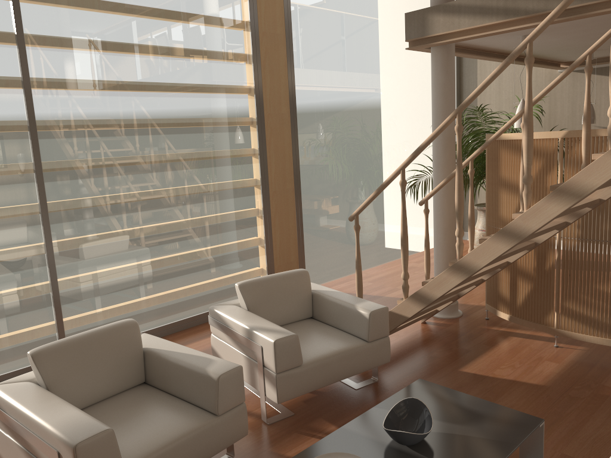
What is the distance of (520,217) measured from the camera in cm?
300

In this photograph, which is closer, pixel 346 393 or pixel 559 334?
pixel 346 393

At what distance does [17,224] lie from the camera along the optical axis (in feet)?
12.7

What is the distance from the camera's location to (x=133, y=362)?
114 inches

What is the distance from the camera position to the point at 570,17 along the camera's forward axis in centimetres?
362

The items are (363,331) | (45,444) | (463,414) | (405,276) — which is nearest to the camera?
(45,444)

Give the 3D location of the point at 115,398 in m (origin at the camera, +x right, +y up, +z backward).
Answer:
(-0.99, -0.89, -2.77)

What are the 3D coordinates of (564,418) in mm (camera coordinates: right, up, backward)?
(1504, -1102, -3077)

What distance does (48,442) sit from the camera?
7.14 ft

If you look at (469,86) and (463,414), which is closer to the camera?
(463,414)

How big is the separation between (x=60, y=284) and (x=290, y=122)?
2797 mm

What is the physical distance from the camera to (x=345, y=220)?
6415 mm

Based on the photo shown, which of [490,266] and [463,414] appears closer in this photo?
[463,414]

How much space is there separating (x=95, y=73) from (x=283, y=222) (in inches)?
93.5

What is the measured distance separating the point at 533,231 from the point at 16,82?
361cm

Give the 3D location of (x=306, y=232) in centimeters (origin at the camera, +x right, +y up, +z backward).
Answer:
(1, -4, -596)

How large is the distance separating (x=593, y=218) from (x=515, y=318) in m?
1.06

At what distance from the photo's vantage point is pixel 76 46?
4.04 m

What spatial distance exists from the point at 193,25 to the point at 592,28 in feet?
11.3

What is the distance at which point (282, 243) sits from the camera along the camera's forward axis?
224 inches

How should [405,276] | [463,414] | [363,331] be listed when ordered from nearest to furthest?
1. [463,414]
2. [363,331]
3. [405,276]

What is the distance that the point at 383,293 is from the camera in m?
5.72

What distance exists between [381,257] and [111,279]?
368cm
